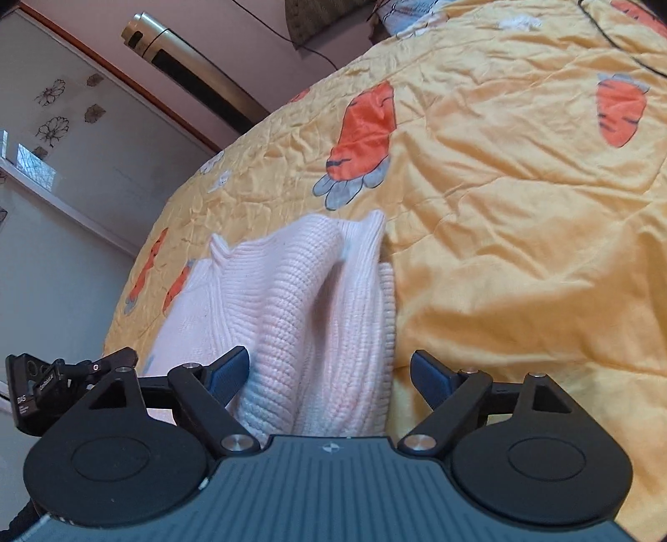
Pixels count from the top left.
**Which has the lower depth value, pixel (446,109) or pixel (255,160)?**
Pixel (446,109).

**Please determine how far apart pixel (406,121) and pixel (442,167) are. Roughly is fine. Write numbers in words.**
Four inches.

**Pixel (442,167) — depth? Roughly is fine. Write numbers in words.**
Eight inches.

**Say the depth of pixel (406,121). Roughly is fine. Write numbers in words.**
Ten inches.

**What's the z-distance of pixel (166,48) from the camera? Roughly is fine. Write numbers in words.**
Twenty-six inches.

